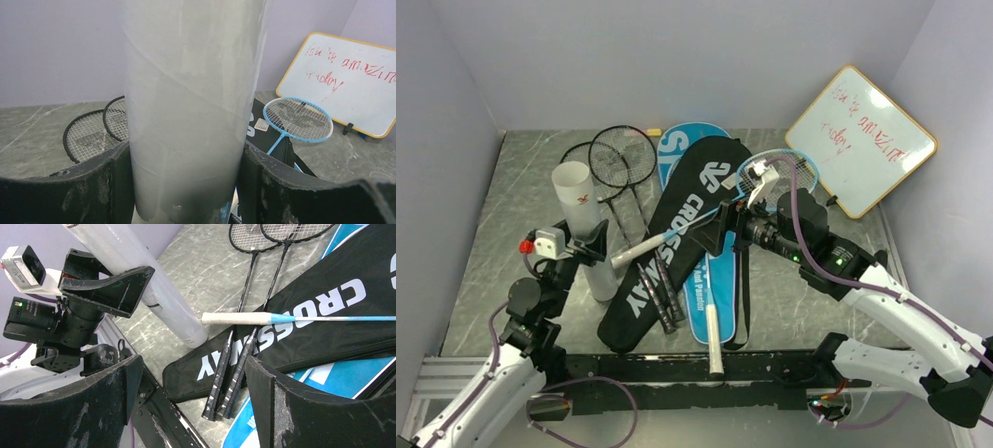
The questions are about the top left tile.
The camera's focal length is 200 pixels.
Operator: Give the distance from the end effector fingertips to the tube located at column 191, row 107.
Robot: 79 mm.
